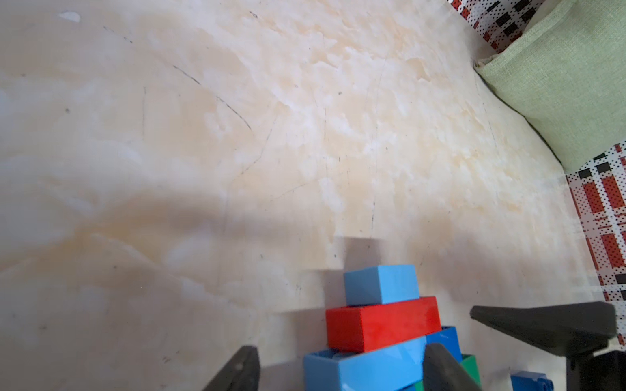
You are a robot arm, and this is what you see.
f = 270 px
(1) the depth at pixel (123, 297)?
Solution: The distance between the lens and pixel (123, 297) is 113 millimeters.
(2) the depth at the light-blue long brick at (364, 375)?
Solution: The distance between the lens and the light-blue long brick at (364, 375) is 122 millimeters.
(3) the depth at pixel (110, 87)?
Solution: The distance between the lens and pixel (110, 87) is 135 millimeters.
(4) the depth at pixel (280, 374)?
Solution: The distance between the lens and pixel (280, 374) is 134 millimeters.
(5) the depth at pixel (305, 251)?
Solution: The distance between the lens and pixel (305, 251) is 161 millimeters.
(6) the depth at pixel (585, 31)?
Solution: The distance between the lens and pixel (585, 31) is 330 millimeters.
